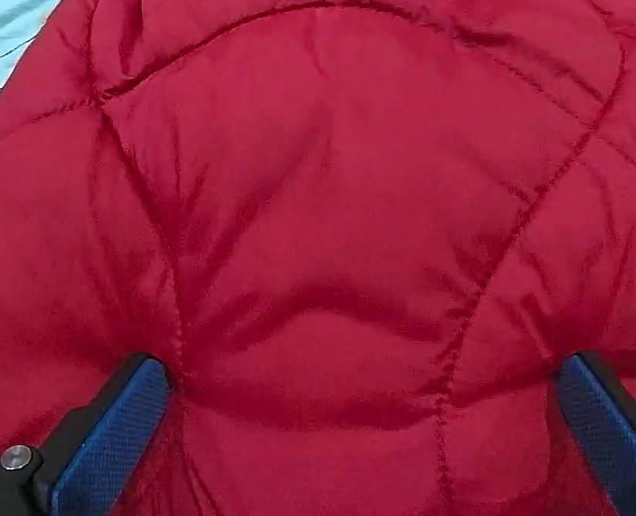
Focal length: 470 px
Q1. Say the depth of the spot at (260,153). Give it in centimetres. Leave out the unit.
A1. 10.8

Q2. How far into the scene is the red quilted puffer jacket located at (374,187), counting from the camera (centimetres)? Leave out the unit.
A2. 10.4

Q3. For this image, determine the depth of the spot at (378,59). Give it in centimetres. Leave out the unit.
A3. 11.7

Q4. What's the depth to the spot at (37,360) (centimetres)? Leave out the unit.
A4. 10.3

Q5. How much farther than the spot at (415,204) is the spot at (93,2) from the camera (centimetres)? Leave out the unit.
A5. 3.7

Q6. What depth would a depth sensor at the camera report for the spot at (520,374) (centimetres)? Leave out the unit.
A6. 10.0

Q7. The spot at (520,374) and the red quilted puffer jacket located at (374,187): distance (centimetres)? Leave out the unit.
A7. 5.5

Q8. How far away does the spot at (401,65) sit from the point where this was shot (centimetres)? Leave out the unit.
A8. 11.6

